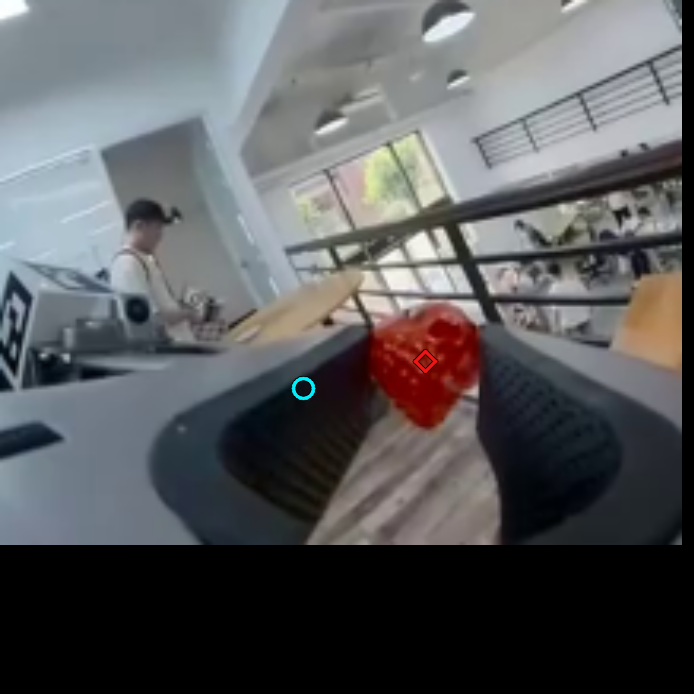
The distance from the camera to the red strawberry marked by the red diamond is 11.9 cm.
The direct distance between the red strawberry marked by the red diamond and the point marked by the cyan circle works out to 4.0 cm.
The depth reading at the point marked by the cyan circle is 10.2 cm.
